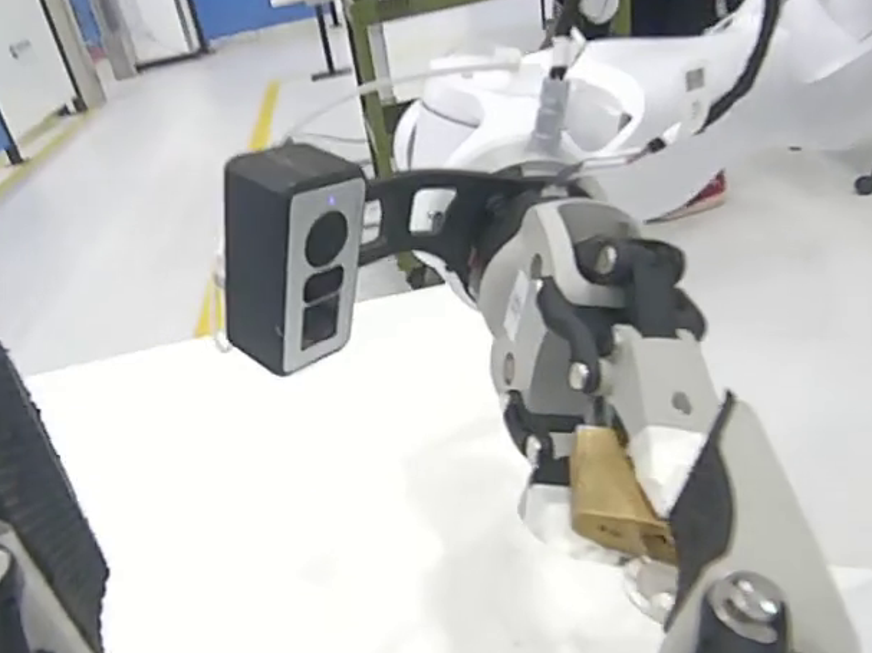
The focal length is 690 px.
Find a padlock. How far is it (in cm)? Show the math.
Position in the image: (608, 492)
Edge pixels: (575, 436), (636, 559)
Size in pixels = sqrt((636 - 575)**2 + (559 - 436)**2) = 137 px
Actual size ~ 3.4 cm
Distance from the camera = focal length * actual size / size in pixels = 690 * 3.4 / 137 = 17.1 cm
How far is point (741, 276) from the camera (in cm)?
180.3
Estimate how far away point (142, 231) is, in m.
2.869
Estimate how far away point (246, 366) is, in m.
0.676
